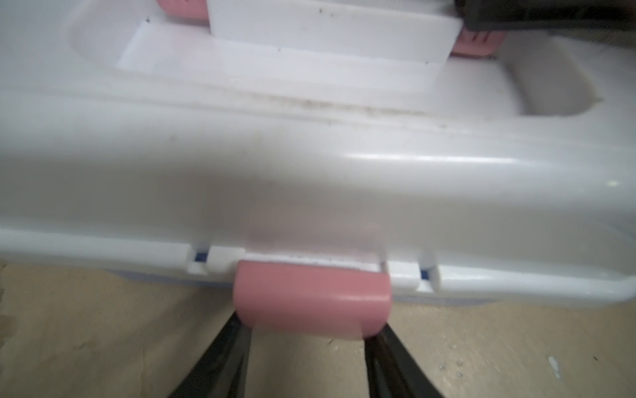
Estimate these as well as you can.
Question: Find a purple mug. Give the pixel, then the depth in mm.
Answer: I can't answer that: there isn't a purple mug in the photo.

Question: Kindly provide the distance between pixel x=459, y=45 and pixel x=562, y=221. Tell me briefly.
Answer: Going straight from pixel x=459, y=45 to pixel x=562, y=221 covers 67 millimeters.

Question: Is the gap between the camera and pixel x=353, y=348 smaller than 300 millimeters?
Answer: yes

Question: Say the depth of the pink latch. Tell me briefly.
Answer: In this image, the depth of the pink latch is roughly 66 millimeters.

